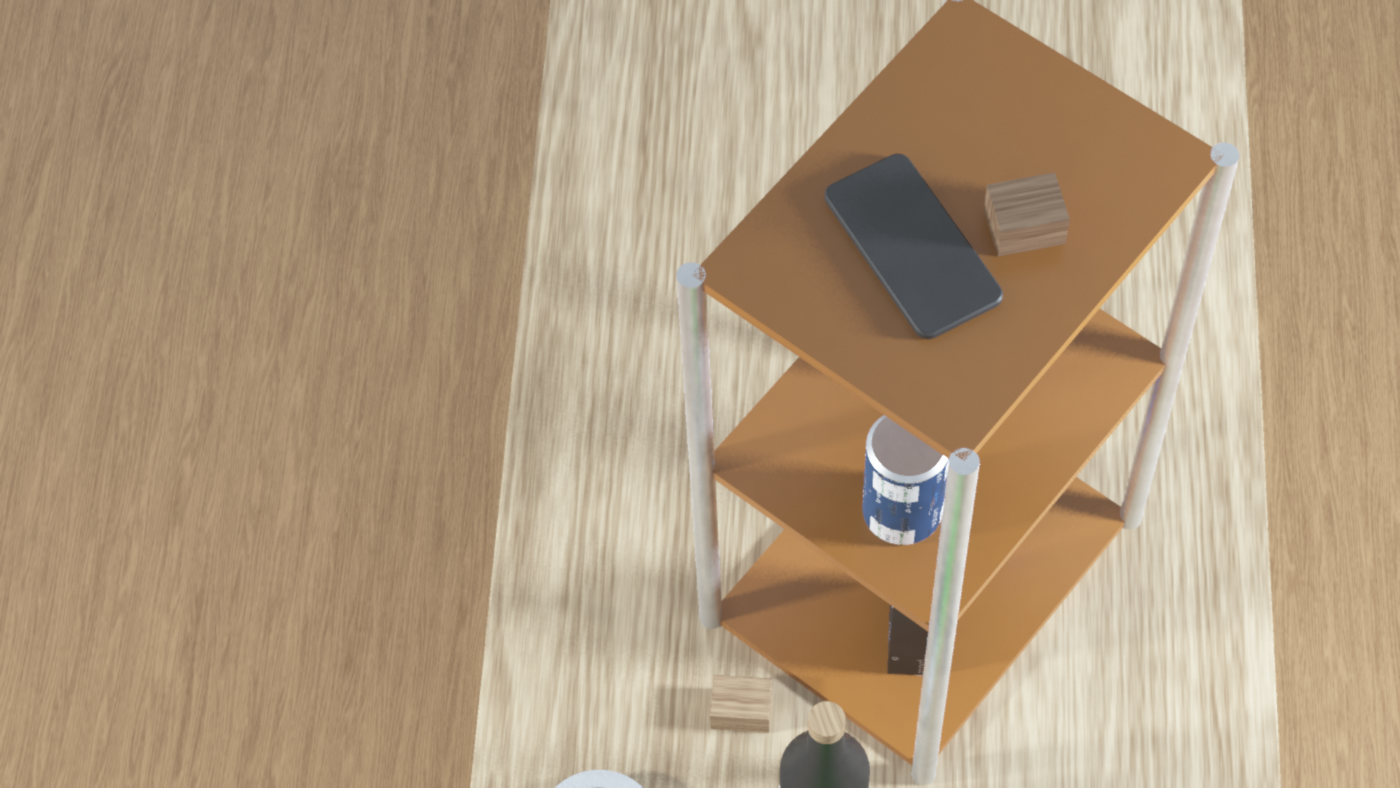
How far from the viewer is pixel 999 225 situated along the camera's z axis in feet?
6.38

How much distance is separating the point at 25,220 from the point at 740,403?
1.45 metres

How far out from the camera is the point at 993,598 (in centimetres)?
251.1

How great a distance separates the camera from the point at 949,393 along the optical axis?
1.92m

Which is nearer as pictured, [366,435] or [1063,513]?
[1063,513]

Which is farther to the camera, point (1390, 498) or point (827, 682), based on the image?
point (1390, 498)

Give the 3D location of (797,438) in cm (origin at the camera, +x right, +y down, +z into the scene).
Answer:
(8.2, 3.7, 225.1)

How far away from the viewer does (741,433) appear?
225.4 cm

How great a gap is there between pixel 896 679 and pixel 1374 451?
121.7 cm

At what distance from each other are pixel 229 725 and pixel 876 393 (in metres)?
1.62

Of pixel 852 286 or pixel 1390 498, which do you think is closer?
pixel 852 286

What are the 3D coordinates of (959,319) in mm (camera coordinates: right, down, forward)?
(188, -54, 1938)

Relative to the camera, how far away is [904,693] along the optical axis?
246.8 cm

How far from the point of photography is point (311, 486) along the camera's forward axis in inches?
136.93

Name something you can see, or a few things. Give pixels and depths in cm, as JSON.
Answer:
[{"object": "block", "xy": [741, 703], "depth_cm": 244.3}, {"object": "can", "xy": [902, 484], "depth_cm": 210.0}]

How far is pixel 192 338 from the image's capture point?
11.775 ft

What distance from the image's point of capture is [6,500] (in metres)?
3.48

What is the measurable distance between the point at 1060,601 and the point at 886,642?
0.17m
